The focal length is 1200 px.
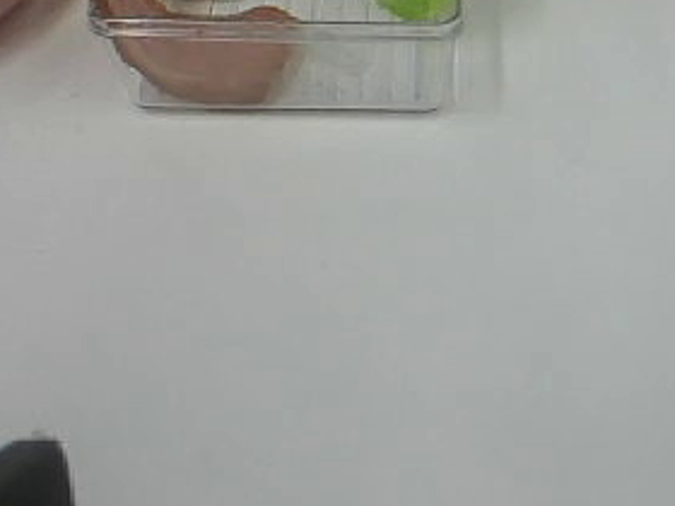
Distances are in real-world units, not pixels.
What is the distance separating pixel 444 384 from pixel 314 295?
0.183 ft

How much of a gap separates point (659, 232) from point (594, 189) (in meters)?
0.029

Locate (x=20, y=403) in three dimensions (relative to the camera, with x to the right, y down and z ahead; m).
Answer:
(-0.097, 0.046, 0.393)

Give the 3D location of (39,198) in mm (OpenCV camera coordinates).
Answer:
(-104, -20, 443)

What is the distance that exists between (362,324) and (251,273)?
1.73 inches

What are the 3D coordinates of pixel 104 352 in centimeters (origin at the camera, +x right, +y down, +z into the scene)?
(-7.4, 3.2, 40.2)

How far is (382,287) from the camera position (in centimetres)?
40.9

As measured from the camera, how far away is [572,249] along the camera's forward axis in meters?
0.413

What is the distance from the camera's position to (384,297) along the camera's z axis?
1.333ft

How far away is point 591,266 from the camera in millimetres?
408

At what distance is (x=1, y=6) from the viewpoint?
1.591 feet

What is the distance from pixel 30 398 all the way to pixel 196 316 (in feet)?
0.184

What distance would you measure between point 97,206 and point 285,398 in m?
0.107

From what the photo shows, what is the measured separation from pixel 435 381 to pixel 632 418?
0.063 metres

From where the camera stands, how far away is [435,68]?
44.2cm

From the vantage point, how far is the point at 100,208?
43.9cm

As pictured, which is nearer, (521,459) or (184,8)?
(521,459)

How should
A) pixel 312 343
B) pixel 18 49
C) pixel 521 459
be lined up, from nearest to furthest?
pixel 521 459
pixel 312 343
pixel 18 49

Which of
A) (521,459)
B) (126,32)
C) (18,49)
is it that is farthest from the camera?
(18,49)

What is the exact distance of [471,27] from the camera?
482mm

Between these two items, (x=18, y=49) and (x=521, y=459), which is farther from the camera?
(x=18, y=49)

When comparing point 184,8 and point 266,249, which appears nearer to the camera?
point 266,249

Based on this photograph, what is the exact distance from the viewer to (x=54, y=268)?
424 millimetres
